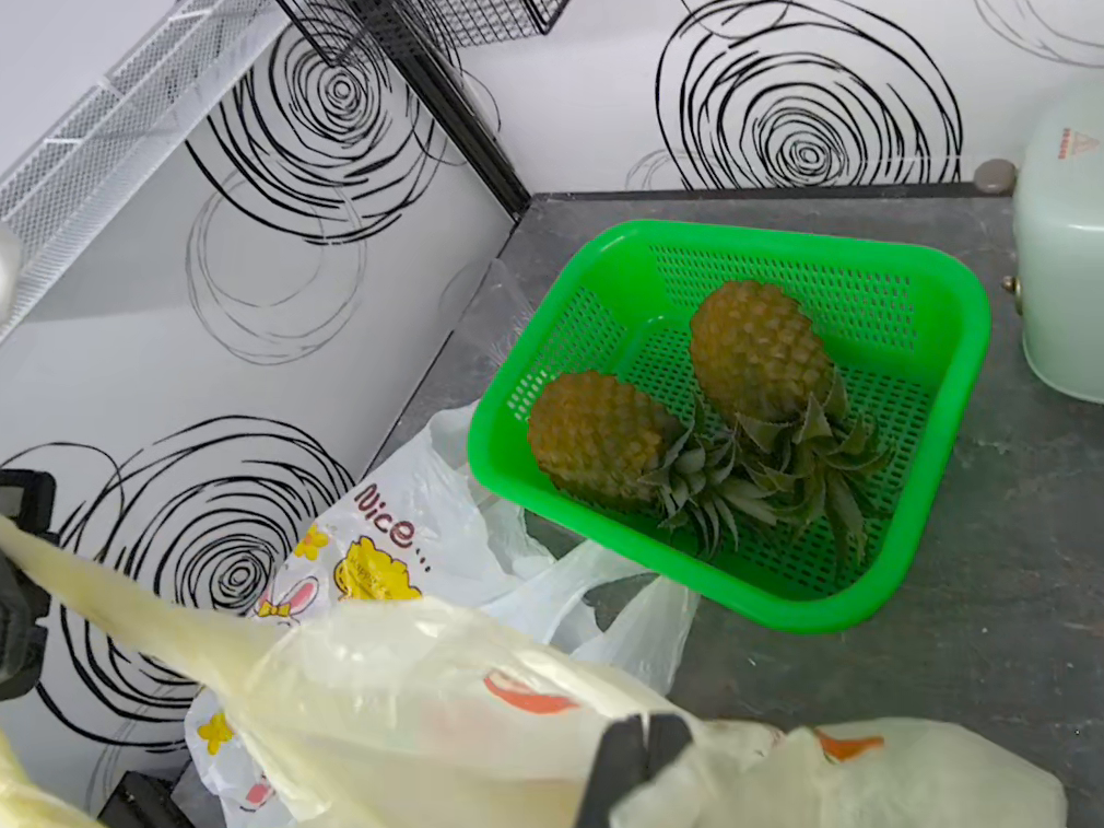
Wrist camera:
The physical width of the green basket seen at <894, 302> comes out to 263 millimeters.
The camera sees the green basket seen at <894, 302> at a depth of 542 millimeters.
